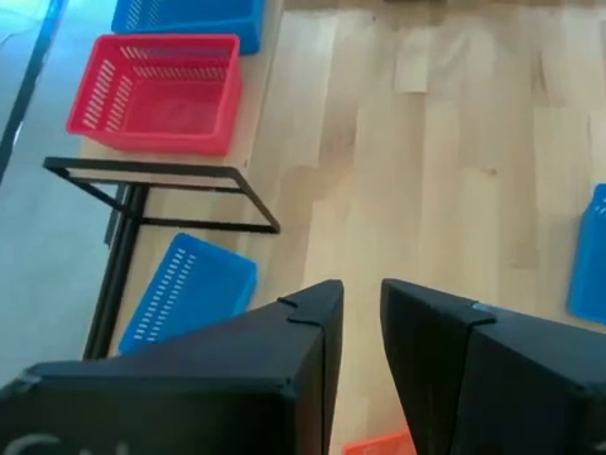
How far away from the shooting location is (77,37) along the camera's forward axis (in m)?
1.94

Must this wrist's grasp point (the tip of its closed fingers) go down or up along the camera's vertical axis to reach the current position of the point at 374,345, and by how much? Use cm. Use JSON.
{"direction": "down", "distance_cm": 12.1}

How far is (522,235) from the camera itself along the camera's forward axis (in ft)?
1.61

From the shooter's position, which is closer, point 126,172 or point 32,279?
point 126,172

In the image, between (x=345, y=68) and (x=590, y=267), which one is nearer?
(x=590, y=267)

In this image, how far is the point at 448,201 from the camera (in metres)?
0.52

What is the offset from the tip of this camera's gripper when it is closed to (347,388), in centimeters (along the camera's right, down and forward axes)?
(3.7, 16.8, 36.3)

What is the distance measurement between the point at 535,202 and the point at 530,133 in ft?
0.33

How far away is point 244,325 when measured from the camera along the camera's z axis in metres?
0.07

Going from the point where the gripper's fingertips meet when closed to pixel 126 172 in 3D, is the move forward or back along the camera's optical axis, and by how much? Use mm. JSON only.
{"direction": "forward", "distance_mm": 323}

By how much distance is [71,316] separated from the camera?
57.83 inches

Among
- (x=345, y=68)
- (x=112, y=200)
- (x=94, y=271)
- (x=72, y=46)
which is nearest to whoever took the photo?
(x=112, y=200)

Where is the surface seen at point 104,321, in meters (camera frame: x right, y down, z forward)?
(-0.251, 0.119, 0.527)

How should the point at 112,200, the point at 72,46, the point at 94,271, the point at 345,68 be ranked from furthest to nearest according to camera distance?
the point at 72,46 → the point at 94,271 → the point at 345,68 → the point at 112,200

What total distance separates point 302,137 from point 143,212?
0.821 feet

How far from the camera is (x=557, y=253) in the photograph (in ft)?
1.57

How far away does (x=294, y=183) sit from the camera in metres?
0.57

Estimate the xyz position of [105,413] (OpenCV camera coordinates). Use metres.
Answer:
(-0.017, 0.017, 0.037)

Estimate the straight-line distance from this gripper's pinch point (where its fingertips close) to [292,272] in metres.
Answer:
0.42

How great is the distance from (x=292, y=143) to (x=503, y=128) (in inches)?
11.46

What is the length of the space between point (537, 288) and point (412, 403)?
46.6 centimetres

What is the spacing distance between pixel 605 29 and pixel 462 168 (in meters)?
0.31

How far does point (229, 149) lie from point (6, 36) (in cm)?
225.7

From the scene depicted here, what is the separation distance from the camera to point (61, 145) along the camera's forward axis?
5.687ft

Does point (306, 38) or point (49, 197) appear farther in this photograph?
point (49, 197)

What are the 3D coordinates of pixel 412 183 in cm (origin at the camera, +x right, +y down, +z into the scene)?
(14.5, -5.8, 53.7)

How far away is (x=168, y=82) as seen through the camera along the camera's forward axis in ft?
1.47
